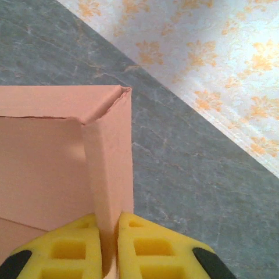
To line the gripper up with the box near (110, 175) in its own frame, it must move 28mm up.
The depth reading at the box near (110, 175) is 76mm.
